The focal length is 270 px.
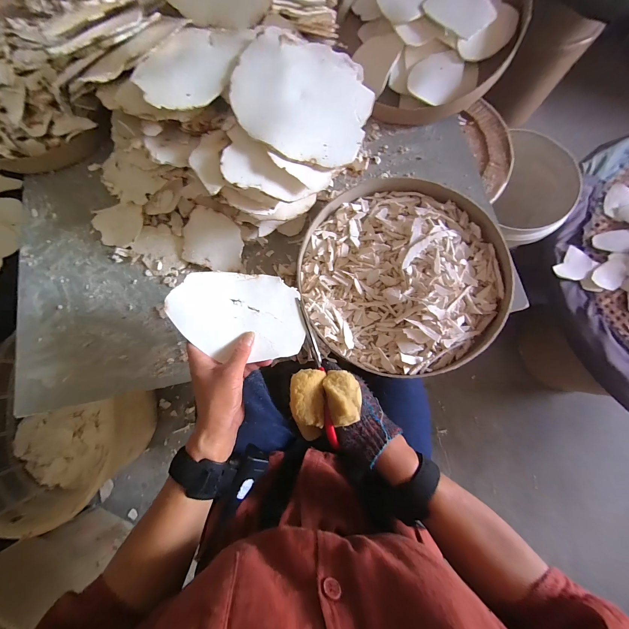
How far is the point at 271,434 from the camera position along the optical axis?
0.454 meters

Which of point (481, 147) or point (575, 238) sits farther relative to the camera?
point (575, 238)

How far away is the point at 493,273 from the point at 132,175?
0.612 m

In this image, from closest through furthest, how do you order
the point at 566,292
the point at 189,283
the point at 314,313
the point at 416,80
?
the point at 189,283
the point at 314,313
the point at 416,80
the point at 566,292

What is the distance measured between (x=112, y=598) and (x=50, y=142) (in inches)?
26.29

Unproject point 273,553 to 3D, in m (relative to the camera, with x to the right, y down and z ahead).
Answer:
(-0.034, 0.196, 0.218)

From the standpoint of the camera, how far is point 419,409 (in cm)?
46.7

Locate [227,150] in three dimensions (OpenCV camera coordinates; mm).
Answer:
(-111, -209, 339)

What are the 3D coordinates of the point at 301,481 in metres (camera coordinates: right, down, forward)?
(-0.017, 0.216, 0.345)

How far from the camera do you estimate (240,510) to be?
33.3cm

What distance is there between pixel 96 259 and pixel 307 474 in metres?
0.495

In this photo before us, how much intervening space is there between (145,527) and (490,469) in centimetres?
98.2

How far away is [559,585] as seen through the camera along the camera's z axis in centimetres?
22.1

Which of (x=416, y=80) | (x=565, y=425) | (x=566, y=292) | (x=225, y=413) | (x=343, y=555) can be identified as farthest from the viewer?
(x=565, y=425)

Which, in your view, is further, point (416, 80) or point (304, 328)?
point (416, 80)

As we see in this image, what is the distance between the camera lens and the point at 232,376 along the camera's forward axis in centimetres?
29.6

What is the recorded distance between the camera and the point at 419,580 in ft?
0.600

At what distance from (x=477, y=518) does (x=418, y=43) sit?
2.195 ft

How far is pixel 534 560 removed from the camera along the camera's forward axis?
236mm

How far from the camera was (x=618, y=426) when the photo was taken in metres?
0.828

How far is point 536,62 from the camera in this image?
2.663ft

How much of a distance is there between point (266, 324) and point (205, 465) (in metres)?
0.167

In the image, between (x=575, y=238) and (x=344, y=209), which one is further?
(x=575, y=238)
